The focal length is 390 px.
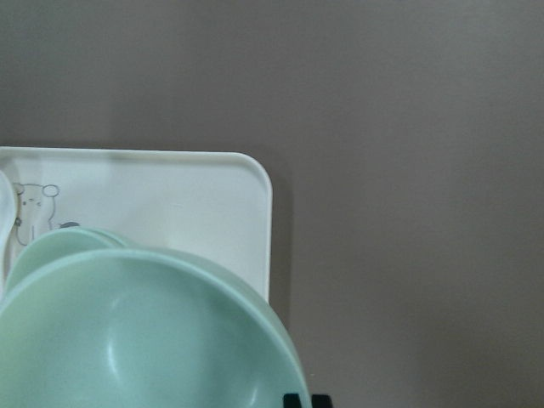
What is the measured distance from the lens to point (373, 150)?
319 mm

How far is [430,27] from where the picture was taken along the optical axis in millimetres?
306

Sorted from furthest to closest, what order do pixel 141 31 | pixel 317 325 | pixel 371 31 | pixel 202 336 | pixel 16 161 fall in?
pixel 16 161
pixel 141 31
pixel 317 325
pixel 371 31
pixel 202 336

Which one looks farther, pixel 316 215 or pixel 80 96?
pixel 80 96

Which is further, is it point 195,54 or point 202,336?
point 195,54

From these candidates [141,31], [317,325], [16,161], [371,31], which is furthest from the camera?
[16,161]

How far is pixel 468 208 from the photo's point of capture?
30.6 centimetres

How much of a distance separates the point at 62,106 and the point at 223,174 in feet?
0.587

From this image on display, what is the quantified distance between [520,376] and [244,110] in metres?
0.308

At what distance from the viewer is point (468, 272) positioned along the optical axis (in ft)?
1.011

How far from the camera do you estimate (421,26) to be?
307mm

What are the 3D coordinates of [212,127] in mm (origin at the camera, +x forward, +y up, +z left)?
(348, 67, 53)

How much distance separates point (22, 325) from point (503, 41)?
1.203 feet

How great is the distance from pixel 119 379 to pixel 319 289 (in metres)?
0.175

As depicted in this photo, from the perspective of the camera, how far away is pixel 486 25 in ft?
0.974

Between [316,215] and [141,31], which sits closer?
[316,215]

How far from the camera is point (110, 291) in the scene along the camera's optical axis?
212 millimetres

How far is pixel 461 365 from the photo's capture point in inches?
12.30

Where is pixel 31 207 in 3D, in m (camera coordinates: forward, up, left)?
(0.393, -0.005, 0.241)

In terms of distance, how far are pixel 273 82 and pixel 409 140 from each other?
0.402 feet

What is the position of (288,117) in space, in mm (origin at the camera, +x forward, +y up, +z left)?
(333, 72, -13)

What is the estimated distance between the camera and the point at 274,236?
0.339 meters

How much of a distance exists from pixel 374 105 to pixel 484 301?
0.177 m
